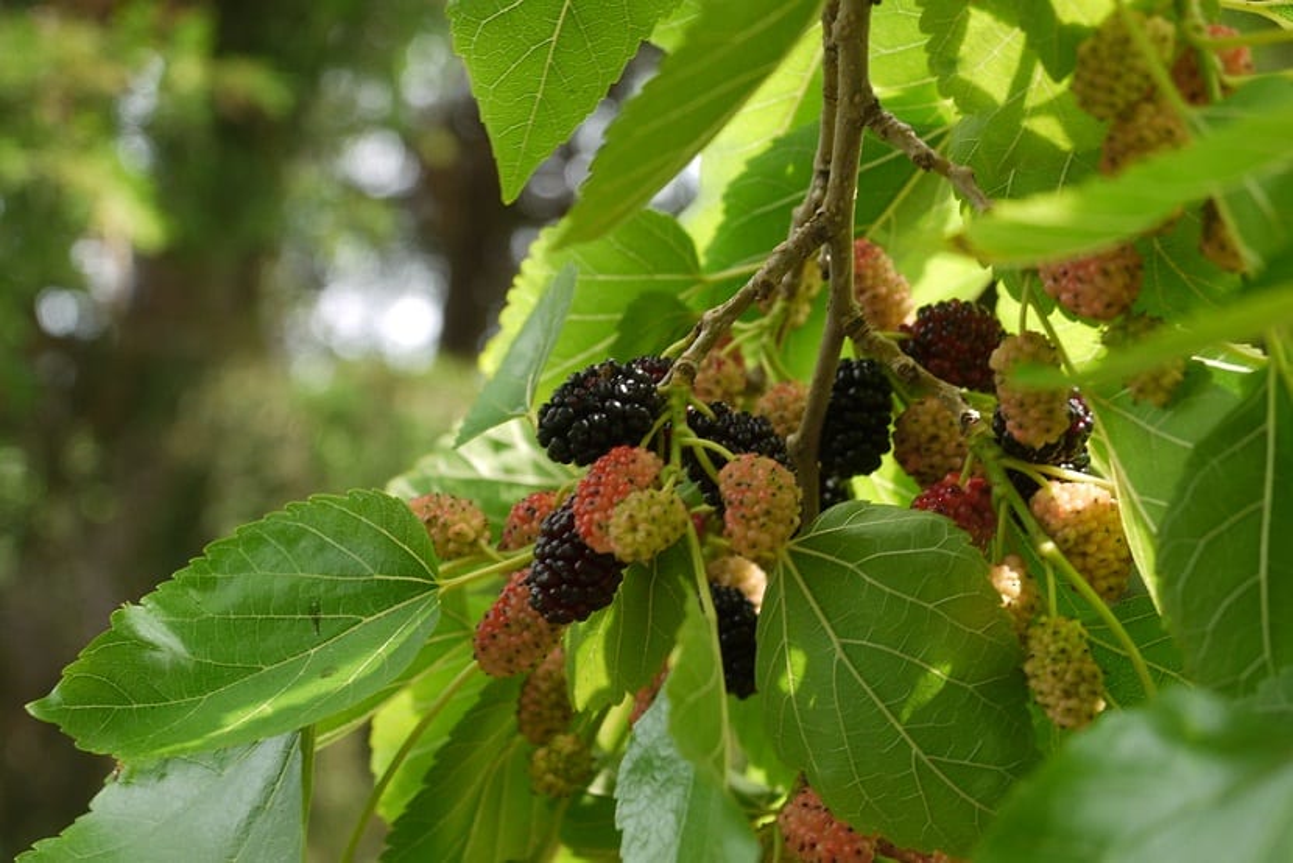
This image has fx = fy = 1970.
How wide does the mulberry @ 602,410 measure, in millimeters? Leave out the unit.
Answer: 14
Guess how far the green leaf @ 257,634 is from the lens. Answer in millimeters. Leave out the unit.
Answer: 332
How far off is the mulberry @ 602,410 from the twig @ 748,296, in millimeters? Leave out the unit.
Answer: 31
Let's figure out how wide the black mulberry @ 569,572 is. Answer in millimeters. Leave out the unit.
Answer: 15
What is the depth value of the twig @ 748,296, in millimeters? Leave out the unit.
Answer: 332
